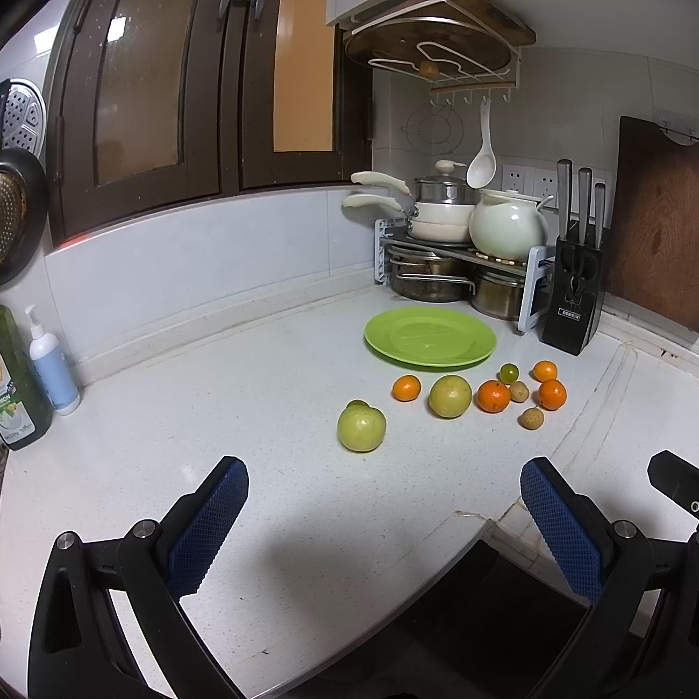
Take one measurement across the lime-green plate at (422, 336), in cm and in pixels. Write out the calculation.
Physical size: about 22.0 cm
Opposite edges: (364, 332), (495, 341)
Size in the image = sqrt((495 - 364)^2 + (341 - 332)^2) = 131 px
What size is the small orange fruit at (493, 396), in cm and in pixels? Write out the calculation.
Physical size: about 4.0 cm
Opposite edges: (493, 379), (493, 412)
Size in the image = 412 - 379 = 33 px
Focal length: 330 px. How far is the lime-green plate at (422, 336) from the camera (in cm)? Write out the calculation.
Depth = focal length * physical size / size in the image = 330 * 22.0 / 131 = 55.4 cm
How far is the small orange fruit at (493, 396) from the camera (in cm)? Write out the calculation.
Depth = focal length * physical size / size in the image = 330 * 4.0 / 33 = 40.0 cm
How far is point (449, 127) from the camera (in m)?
0.635
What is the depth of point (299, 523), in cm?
26.4
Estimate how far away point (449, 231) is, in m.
0.650
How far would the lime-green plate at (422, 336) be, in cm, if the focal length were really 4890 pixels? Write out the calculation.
Depth = focal length * physical size / size in the image = 4890 * 22.0 / 131 = 821.2 cm
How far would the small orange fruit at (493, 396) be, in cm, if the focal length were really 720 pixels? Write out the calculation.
Depth = focal length * physical size / size in the image = 720 * 4.0 / 33 = 87.3 cm
